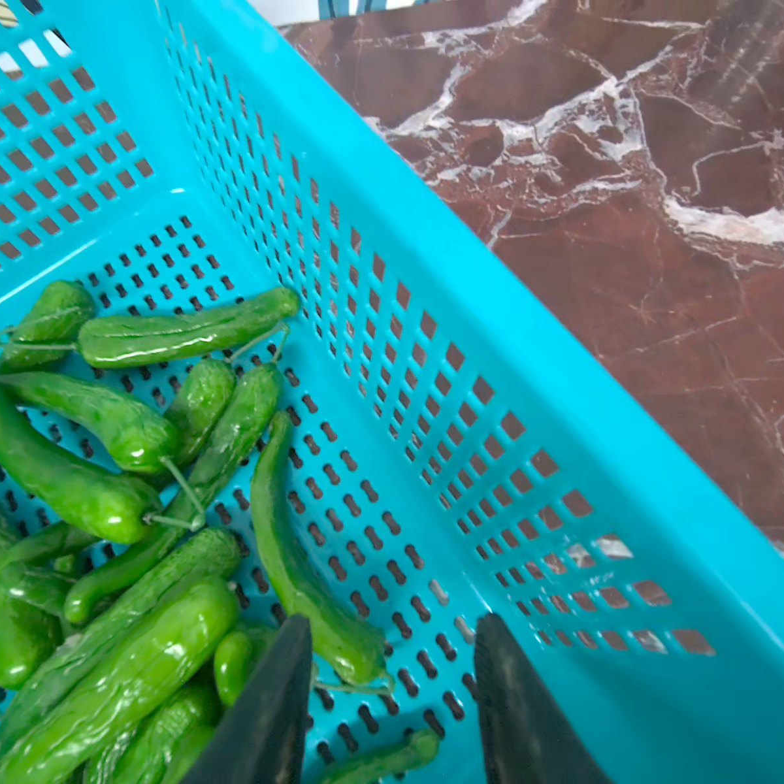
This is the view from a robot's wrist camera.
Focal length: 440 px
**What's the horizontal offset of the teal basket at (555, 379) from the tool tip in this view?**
Right by 33mm.

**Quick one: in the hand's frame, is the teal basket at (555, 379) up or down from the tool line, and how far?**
Up by 49mm.

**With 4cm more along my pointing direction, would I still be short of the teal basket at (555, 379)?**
No.

